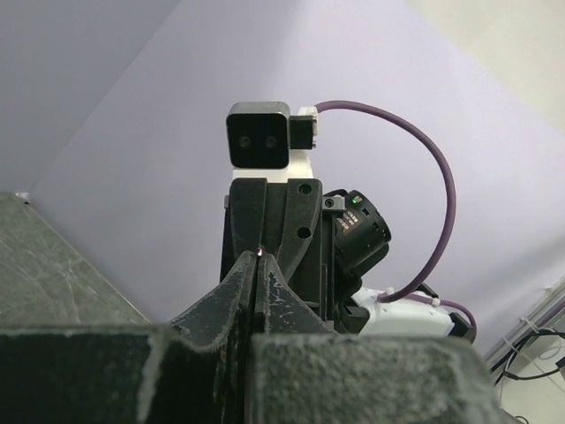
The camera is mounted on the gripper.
At what distance from the camera does the spot at <387, 96> appear, in millimeters? Tell me briefly.
=> That's 811mm.
How far away from the viewer does the spot at <381, 91> sit, in millimeters? Tell me briefly.
=> It's roughly 812mm from the lens.
How far is the spot at <219, 114> from where the picture was taken, in millimeters? Tell me briefly.
=> Approximately 846mm.
Taking depth into account, what's the distance between the spot at <456, 42> and the spot at <381, 91>, in millimeters? Tell me briefly.
=> 240mm
Q: distance between the spot at <387, 96> and the spot at <493, 288>, in millimeters? Tell me briefly.
=> The distance is about 463mm.
